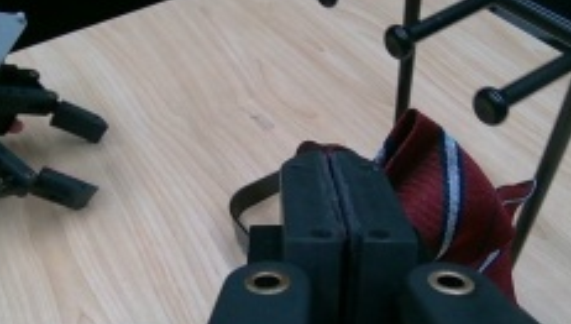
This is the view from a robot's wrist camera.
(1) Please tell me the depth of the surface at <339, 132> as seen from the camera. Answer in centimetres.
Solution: Approximately 43.1 cm.
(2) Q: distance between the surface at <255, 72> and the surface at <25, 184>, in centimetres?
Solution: Approximately 22.2 cm.
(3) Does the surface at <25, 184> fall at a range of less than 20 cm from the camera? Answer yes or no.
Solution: No.
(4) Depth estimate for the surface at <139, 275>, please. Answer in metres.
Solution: Approximately 0.347 m.
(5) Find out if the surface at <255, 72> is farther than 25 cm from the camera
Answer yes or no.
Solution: Yes.
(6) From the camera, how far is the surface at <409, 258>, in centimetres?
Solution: Approximately 8.0 cm.
